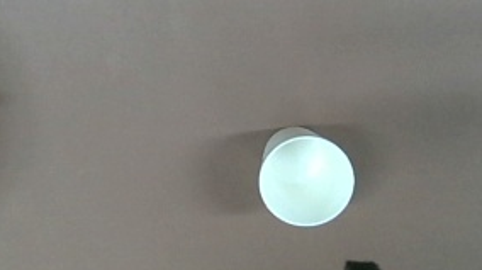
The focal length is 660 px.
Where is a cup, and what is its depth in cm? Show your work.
Pixel: (308, 175)
Opposite edges: (307, 129), (307, 225)
Apparent span = 225 - 129 = 96 px
Physical span ~ 7.8 cm
Distance = focal length * physical span / apparent span = 660 * 7.8 / 96 = 53.6 cm
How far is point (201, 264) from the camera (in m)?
0.637
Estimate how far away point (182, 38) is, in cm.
61.7
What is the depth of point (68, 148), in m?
0.630
